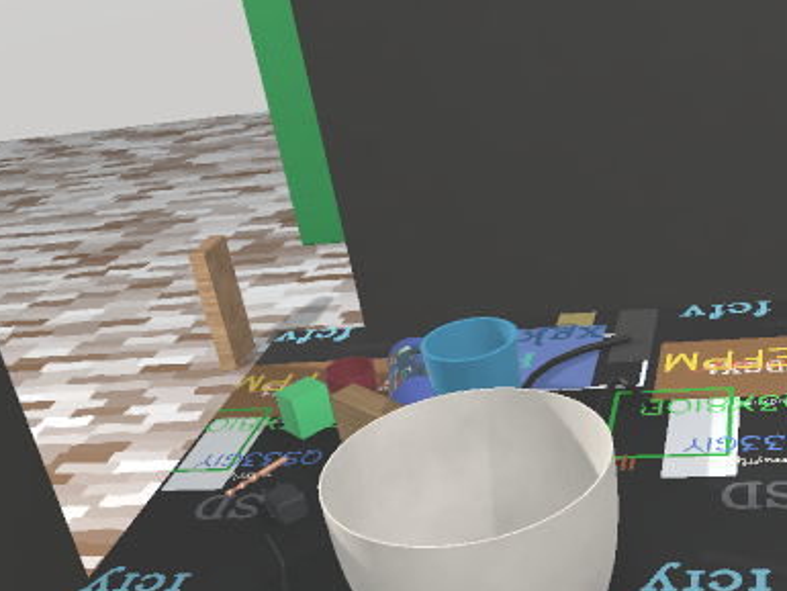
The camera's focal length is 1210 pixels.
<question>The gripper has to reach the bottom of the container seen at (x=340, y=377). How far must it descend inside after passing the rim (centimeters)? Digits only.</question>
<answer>1.7</answer>
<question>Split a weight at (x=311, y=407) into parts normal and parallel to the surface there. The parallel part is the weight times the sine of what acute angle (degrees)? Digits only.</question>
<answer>90</answer>
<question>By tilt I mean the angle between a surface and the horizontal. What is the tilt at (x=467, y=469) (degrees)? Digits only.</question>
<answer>81</answer>
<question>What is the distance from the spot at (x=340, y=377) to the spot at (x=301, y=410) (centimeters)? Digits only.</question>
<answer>8.8</answer>
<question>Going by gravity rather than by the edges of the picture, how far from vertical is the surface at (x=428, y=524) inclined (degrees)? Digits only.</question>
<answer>16</answer>
